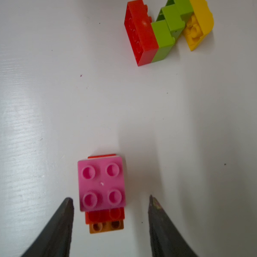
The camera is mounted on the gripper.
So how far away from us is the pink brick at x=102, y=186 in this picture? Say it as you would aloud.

Eleven centimetres.

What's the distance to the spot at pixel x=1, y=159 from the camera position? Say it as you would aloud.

Fifteen centimetres.

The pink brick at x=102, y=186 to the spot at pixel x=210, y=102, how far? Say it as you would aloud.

Eighteen centimetres.

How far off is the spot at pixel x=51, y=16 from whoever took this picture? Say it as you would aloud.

Eighteen centimetres.

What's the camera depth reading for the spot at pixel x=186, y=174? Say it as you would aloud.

Nineteen centimetres.

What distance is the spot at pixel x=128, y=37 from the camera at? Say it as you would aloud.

Twenty centimetres.

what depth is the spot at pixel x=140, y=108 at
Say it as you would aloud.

Nineteen centimetres.

